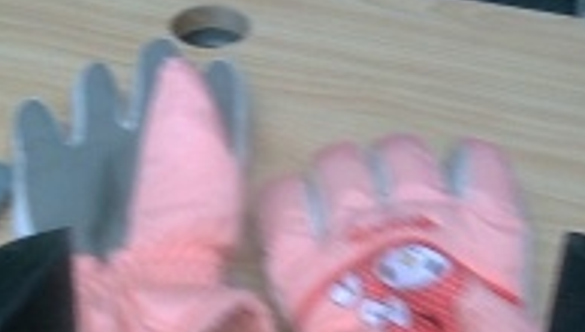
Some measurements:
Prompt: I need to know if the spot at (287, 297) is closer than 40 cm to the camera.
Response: yes

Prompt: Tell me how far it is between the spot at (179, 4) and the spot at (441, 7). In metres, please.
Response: 0.172 m

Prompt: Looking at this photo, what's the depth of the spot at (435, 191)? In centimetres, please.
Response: 26.3 cm

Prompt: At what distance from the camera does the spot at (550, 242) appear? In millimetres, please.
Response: 307 mm

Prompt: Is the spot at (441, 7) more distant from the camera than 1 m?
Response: no

